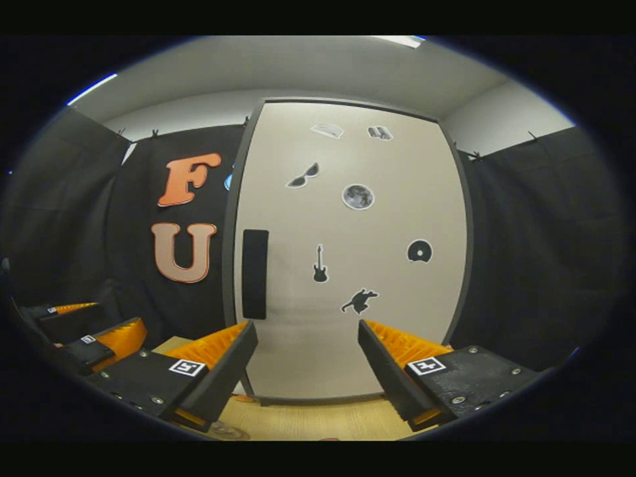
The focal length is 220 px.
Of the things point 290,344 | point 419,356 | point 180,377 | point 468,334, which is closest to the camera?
point 180,377

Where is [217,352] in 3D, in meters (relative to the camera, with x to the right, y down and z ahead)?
(-0.054, 0.071, 0.090)

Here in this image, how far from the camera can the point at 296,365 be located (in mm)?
228

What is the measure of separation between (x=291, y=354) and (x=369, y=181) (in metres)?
0.27

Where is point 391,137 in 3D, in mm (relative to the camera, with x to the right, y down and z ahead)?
(113, -174, 274)

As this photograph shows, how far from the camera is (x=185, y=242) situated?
769 mm

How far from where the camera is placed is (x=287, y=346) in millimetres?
228

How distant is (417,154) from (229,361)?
35.2 cm

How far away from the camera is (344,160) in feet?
0.85

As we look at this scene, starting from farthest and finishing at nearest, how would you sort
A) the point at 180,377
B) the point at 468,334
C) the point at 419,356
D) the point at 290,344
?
the point at 468,334
the point at 290,344
the point at 419,356
the point at 180,377

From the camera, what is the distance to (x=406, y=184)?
266 millimetres

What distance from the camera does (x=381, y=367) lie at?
3.61 inches

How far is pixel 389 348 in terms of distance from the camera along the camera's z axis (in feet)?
0.33

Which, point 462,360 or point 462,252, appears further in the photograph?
point 462,252

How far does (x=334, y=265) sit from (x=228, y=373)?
0.18 m

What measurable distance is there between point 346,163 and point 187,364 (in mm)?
278

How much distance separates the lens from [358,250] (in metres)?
0.25

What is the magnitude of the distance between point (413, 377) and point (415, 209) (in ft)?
0.81

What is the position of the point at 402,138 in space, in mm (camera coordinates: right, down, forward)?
(134, -177, 277)

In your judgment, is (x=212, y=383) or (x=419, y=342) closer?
(x=212, y=383)

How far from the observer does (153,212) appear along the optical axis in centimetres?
76.6

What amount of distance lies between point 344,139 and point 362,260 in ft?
0.61

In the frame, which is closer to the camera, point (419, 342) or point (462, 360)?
point (462, 360)
